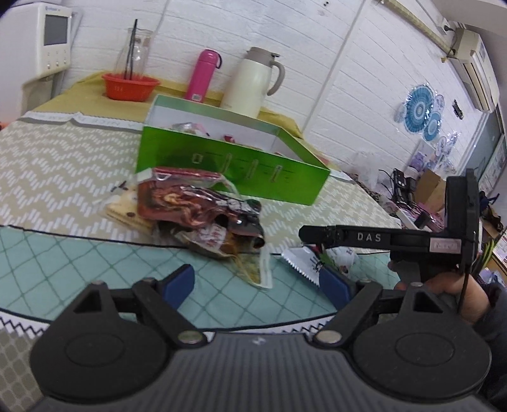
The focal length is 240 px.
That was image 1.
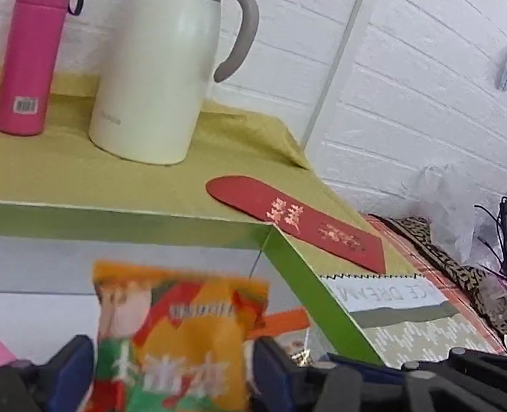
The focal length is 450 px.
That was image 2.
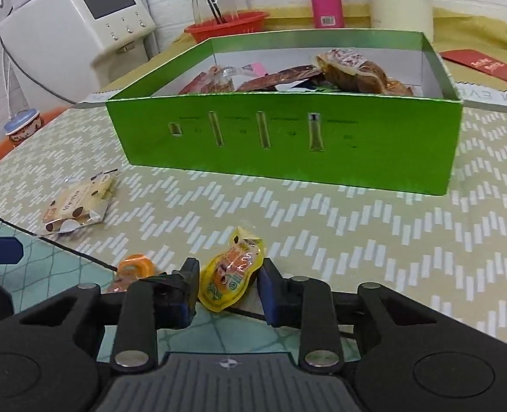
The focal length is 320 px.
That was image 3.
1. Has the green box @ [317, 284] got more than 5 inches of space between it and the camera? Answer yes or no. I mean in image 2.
yes
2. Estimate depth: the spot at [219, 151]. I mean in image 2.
Close to 25.9 inches.
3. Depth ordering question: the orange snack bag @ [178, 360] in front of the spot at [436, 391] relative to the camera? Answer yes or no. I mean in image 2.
no
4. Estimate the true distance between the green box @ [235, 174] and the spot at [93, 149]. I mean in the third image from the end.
Approximately 8.6 inches.
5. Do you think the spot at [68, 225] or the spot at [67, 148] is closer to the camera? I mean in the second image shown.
The spot at [68, 225] is closer to the camera.
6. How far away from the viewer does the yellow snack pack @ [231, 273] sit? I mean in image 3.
That's 5.4 inches.
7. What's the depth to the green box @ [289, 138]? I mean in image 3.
Maybe 8.4 inches.
